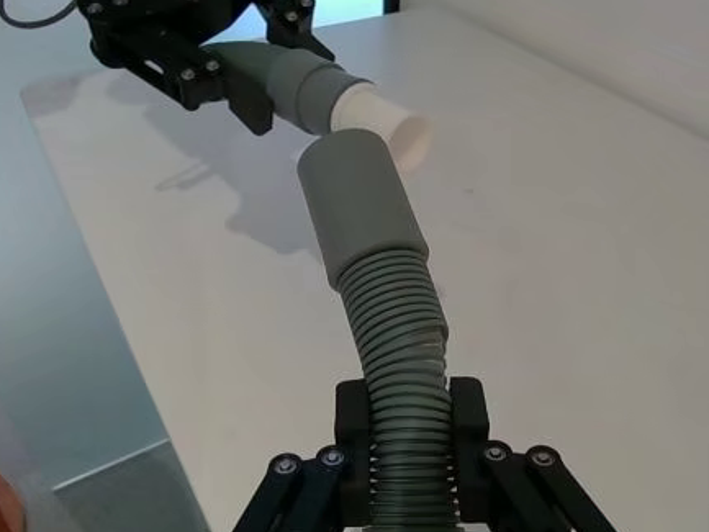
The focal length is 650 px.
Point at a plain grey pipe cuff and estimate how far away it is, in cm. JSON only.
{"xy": [361, 211], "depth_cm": 18.2}
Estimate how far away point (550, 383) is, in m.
0.327
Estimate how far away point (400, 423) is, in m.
0.165
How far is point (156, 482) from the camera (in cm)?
137.1
